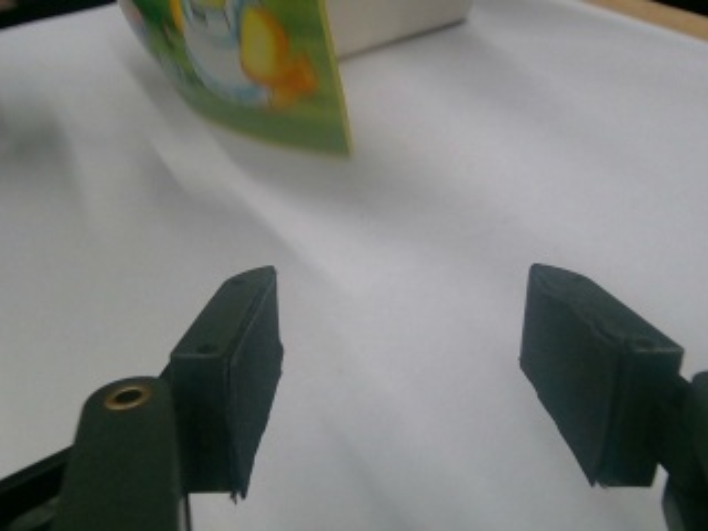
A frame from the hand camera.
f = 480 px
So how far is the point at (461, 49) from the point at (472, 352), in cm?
26.8
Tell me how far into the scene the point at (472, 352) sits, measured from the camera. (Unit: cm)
18.5
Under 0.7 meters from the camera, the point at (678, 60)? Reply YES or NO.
YES.
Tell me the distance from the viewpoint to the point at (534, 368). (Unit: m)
0.095
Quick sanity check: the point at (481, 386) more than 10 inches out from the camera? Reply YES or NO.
NO.
